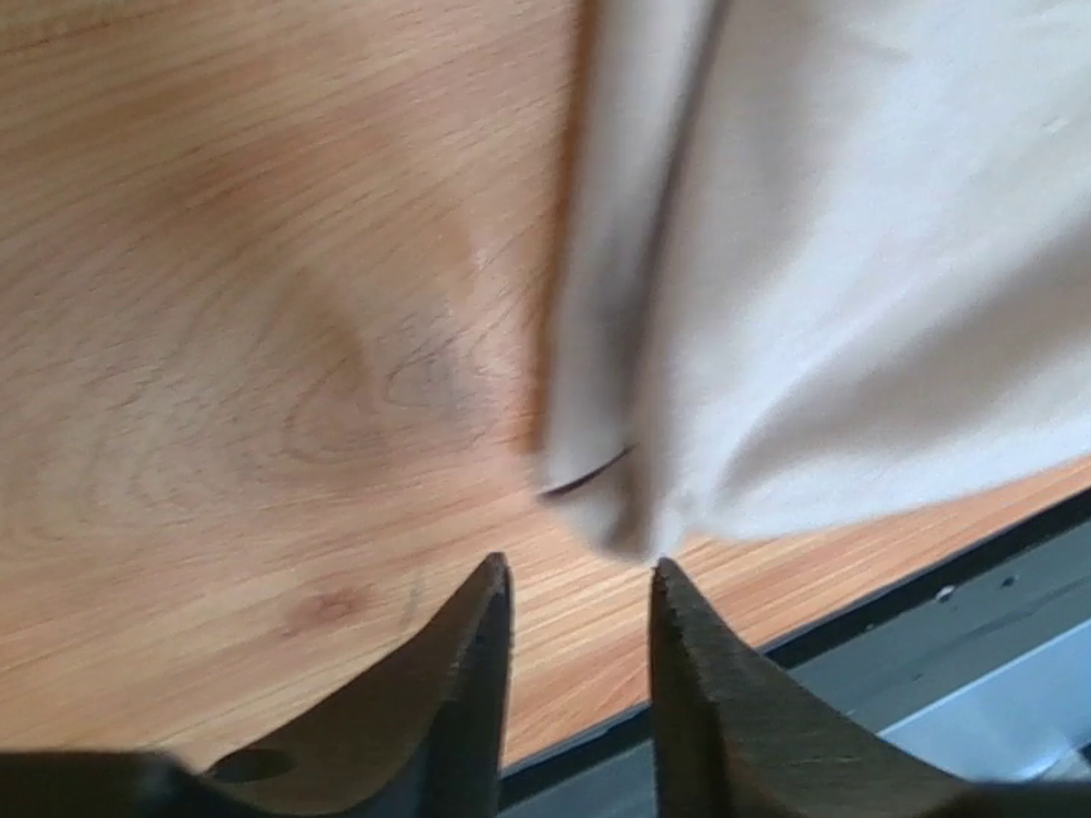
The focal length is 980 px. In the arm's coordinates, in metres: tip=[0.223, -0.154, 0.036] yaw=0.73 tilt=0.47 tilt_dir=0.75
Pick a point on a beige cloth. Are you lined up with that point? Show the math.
Beige cloth: pixel (1046, 166)
Where the gripper would land: (496, 434)
Offset right in the picture: about 0.094 m
Offset up in the picture: about 0.035 m
Picture right, in the arm's axes = (cos(yaw), sin(yaw)) = (cos(0.73), sin(0.73)) = (0.745, 0.667)
Picture up, in the arm's axes = (-sin(yaw), cos(yaw)) = (-0.667, 0.745)
Move = offset right * picture right + offset up * picture up = 0.094 * (0.745, 0.667) + 0.035 * (-0.667, 0.745) = (0.047, 0.089) m
New position = tip + move = (0.223, -0.154) + (0.047, 0.089) = (0.270, -0.065) m
Distance to move = sqrt(0.047^2 + 0.089^2) = 0.101 m
Lined up (within 0.02 m)? 0.101 >= 0.02, so no
